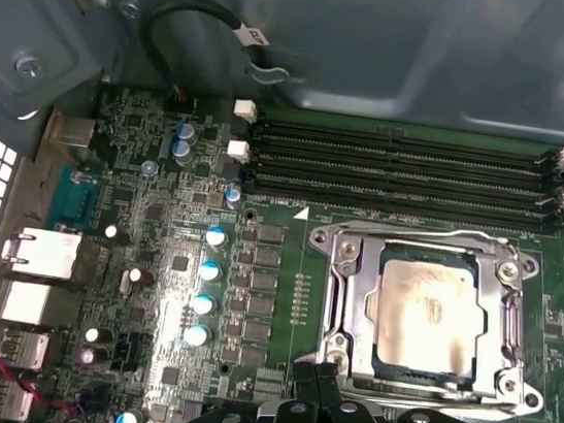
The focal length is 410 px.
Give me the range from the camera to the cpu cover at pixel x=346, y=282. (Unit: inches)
6.8
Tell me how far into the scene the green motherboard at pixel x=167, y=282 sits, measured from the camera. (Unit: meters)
0.175
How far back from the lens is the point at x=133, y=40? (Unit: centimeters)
16.7
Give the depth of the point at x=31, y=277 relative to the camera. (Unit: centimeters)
14.9
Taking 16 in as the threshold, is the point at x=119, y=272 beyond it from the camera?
No
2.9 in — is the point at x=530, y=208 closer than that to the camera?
No
